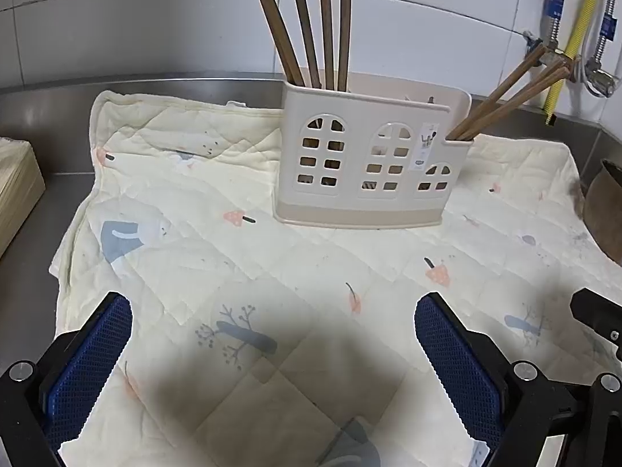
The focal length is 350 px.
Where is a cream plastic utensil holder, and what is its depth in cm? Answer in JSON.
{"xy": [366, 158], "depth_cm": 30.9}
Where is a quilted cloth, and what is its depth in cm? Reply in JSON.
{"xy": [274, 386], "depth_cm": 21.5}
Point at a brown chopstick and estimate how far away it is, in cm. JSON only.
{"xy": [277, 28], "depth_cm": 23.1}
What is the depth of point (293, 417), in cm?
19.6
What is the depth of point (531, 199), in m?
0.427
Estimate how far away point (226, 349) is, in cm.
23.6
